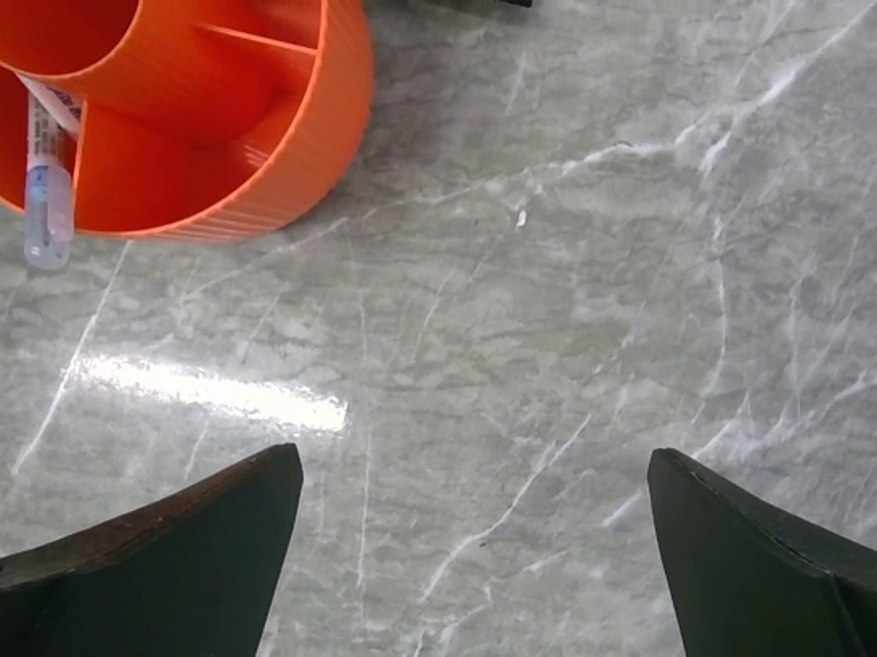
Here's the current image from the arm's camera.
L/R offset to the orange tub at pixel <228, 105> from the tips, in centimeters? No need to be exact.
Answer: Just about 10 cm left.
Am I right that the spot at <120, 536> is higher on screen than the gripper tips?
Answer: No.
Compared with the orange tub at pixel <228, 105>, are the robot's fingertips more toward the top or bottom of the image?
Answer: The robot's fingertips are closer to the bottom edge than the orange tub at pixel <228, 105>.
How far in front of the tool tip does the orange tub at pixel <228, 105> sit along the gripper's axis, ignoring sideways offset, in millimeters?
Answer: Roughly 154 mm ahead of the tips.
